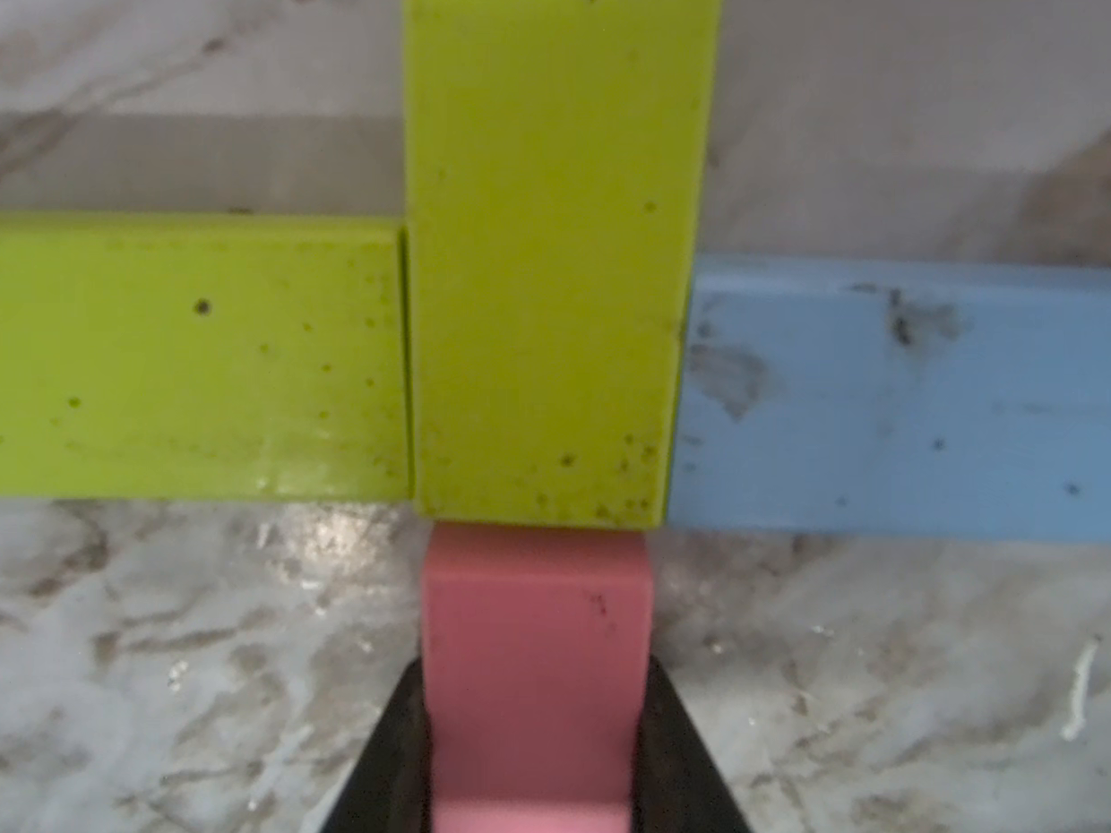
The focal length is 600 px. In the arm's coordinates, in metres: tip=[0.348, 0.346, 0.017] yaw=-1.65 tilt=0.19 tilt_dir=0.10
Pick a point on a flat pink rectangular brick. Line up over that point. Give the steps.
Flat pink rectangular brick: at (535, 606)
Where the gripper would land: (539, 692)
Error right in the picture ≈ 0.000 m
Error up in the picture ≈ 0.027 m
Picture right, in the arm's axes = (cos(yaw), sin(yaw)) = (cos(-1.65), sin(-1.65)) = (-0.079, -0.997)
Picture up, in the arm's axes = (-sin(yaw), cos(yaw)) = (0.997, -0.079)
Move = error right · picture right + error up · picture up = 0.000 · (-0.079, -0.997) + 0.027 · (0.997, -0.079) = (0.027, -0.002) m
Target = tip + move = (0.348, 0.346) + (0.027, -0.002) = (0.375, 0.344) m
Distance to move = √(0.027² + (-0.002)²) = 0.027 m
Lined up before the move (within 0.02 m)? 0.027 ≥ 0.02, so no
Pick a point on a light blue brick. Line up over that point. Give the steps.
Light blue brick: at (951, 401)
Where the gripper would land: (539, 692)
Error right in the picture ≈ 0.046 m
Error up in the picture ≈ 0.052 m
Picture right, in the arm's axes = (cos(yaw), sin(yaw)) = (cos(-1.65), sin(-1.65)) = (-0.079, -0.997)
Picture up, in the arm's axes = (-sin(yaw), cos(yaw)) = (0.997, -0.079)
Move = error right · picture right + error up · picture up = 0.046 · (-0.079, -0.997) + 0.052 · (0.997, -0.079) = (0.048, -0.050) m
Target = tip + move = (0.348, 0.346) + (0.048, -0.050) = (0.396, 0.296) m
Distance to move = √(0.048² + (-0.050)²) = 0.069 m
Lined up before the move (within 0.02 m)? 0.069 ≥ 0.02, so no
